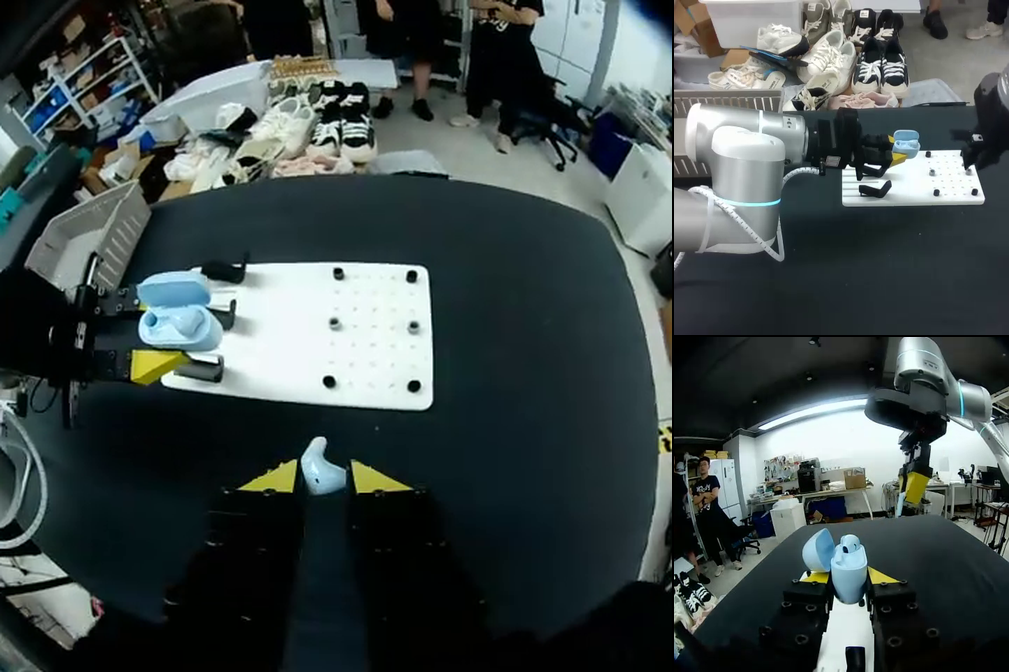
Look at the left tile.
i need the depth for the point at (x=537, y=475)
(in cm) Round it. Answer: The depth is 23 centimetres.
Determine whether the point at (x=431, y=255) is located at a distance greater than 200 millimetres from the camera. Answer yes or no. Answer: yes
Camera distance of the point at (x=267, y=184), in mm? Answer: About 417 millimetres from the camera.
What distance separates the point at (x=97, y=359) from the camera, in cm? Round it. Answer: It's 15 centimetres away.
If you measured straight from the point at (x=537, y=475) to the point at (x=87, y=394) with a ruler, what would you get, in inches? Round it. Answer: Around 23 inches.
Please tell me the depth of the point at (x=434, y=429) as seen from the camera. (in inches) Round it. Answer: About 10 inches.
